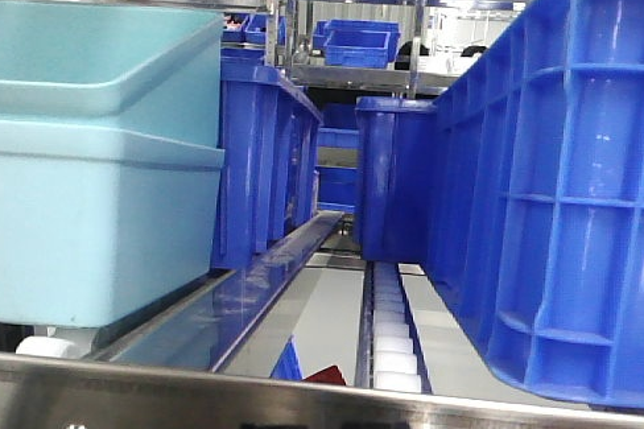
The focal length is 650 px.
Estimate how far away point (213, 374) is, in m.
0.234
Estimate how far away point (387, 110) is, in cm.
66.8
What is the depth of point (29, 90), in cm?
30.2
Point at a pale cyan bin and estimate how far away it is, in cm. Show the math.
Pixel: (34, 221)
Opposite edges: (48, 323), (61, 125)
Size in pixels = √((61 − 48)² + (323 − 125)²) = 198 px
True size ≈ 10.1 cm
Depth = focal length × true size / size in pixels = 650 × 10.1 / 198 = 33.2 cm
